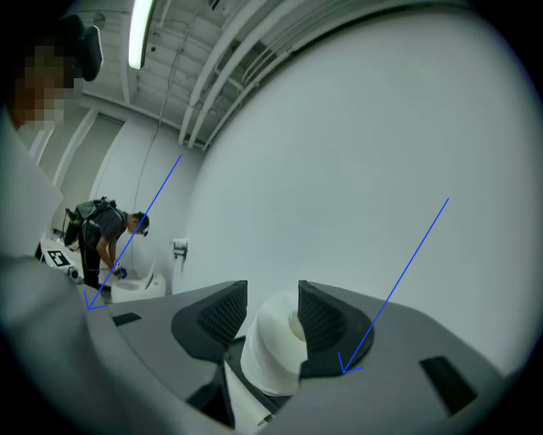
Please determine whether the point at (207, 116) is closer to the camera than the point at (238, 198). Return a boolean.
false
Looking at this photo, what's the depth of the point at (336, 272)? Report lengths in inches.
6.3 inches from the camera.
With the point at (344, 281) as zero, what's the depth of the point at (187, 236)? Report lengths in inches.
35.2 inches behind.
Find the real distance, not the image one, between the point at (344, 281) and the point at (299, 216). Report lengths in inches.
I get 5.1 inches.
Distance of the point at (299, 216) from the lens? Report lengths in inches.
Around 9.1 inches.
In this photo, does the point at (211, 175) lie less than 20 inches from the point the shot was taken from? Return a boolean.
false
